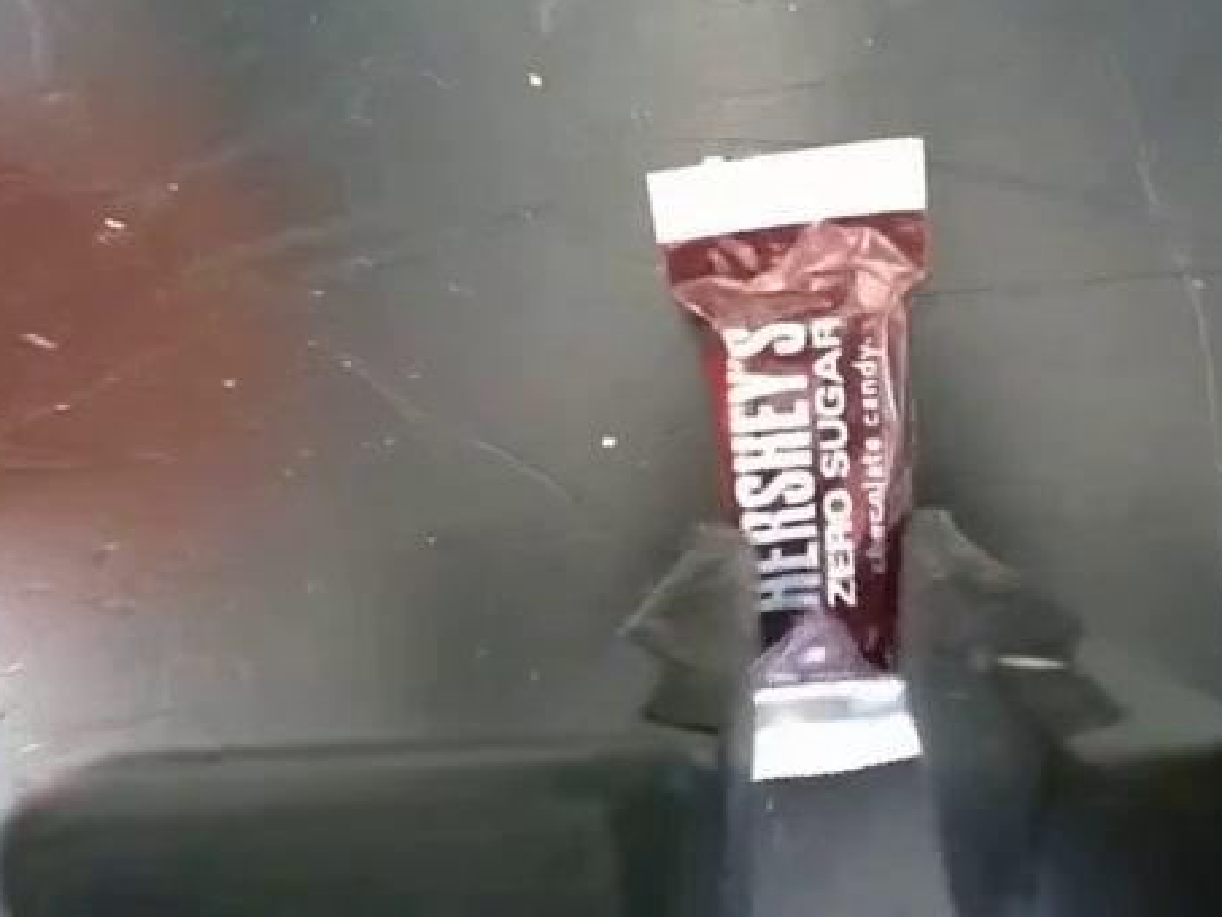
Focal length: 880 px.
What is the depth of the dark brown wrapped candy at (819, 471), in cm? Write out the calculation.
Real span ≈ 7.0 cm
Edge pixels: (784, 154), (853, 770)
Span in the image = √((853 - 784)² + (770 - 154)²) = 620 px
Distance from the camera = focal length · real span / span in the image = 880 · 7.0 / 620 = 9.9 cm
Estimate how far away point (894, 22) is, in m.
0.10
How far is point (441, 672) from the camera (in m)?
0.11
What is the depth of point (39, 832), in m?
0.04
